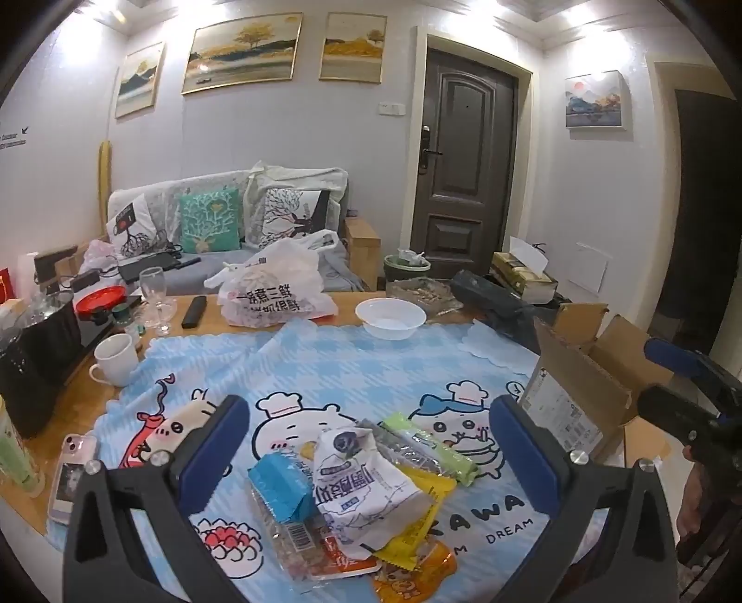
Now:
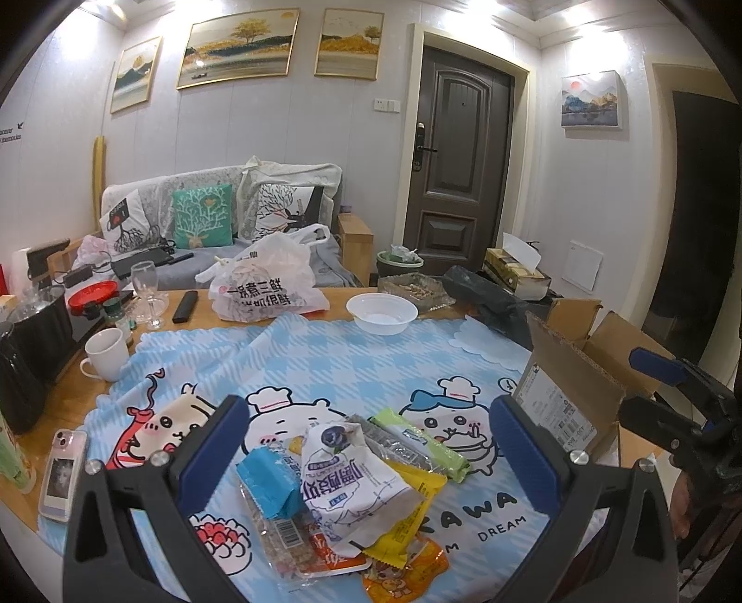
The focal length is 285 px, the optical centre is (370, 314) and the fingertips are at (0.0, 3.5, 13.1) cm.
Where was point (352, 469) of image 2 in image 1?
[364, 474]
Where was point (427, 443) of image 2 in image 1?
[436, 447]
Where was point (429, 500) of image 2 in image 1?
[439, 503]
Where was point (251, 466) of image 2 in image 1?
[262, 471]
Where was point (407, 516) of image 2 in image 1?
[417, 519]
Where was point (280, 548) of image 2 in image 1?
[292, 551]
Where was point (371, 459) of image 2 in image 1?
[382, 464]
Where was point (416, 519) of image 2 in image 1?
[426, 522]
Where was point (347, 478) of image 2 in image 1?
[359, 483]
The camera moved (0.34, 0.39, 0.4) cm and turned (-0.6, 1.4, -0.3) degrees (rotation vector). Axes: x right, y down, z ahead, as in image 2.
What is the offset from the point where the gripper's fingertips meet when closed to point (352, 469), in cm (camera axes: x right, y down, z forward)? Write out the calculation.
Match in image 1: (364, 474)
Lens distortion: too large to triangulate
Depth ≈ 21.6 cm
Right of the camera ≈ -1.5 cm
Down from the camera ≈ 13.2 cm
From the fingertips = (right, down, depth) - fingertips = (-1.5, 13.2, 21.6) - (0.0, 3.5, 13.1) = (-1.5, 9.7, 8.5) cm
Between the fingers? no
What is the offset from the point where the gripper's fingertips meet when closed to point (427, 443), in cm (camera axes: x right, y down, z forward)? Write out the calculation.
Match in image 1: (436, 447)
Lens distortion: too large to triangulate
Depth ≈ 30.8 cm
Right of the camera ≈ 6.8 cm
Down from the camera ≈ 15.2 cm
From the fingertips = (right, down, depth) - fingertips = (6.8, 15.2, 30.8) - (0.0, 3.5, 13.1) = (6.8, 11.7, 17.7) cm
Between the fingers? no
